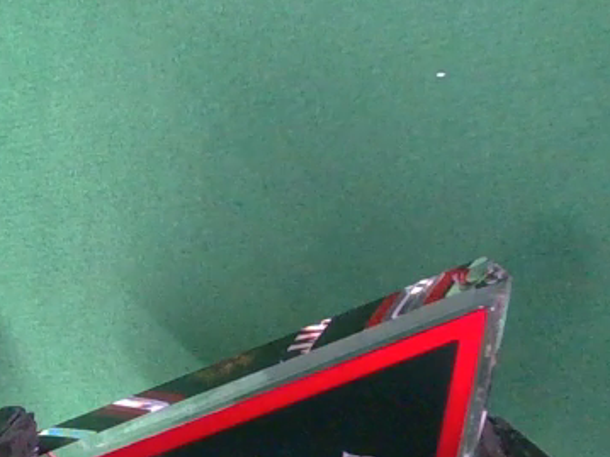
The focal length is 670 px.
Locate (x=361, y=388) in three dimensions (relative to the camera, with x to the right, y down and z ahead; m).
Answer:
(0.007, 0.020, 0.086)

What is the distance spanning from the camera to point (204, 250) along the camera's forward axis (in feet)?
0.387

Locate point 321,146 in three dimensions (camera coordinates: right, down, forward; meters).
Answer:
(0.003, -0.014, 0.113)

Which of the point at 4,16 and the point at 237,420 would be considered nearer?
the point at 237,420

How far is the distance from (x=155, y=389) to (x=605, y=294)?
74 mm

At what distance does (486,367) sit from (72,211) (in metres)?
0.076

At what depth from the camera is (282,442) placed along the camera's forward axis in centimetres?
8.8

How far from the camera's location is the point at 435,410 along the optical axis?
86 millimetres

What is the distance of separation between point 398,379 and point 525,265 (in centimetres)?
4.0

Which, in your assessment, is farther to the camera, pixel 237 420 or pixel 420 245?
pixel 420 245

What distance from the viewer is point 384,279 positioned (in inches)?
4.57

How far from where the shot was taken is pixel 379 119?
0.112 metres

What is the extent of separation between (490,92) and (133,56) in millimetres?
60

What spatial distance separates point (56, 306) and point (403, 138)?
0.070 meters

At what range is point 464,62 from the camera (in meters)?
0.109

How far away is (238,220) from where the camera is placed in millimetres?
116

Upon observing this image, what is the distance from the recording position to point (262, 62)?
11.1 cm

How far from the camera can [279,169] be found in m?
0.114

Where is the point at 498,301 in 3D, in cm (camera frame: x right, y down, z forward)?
(2.3, 0.9, 8.4)

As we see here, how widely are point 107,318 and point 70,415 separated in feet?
0.071

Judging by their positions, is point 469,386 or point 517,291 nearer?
point 469,386
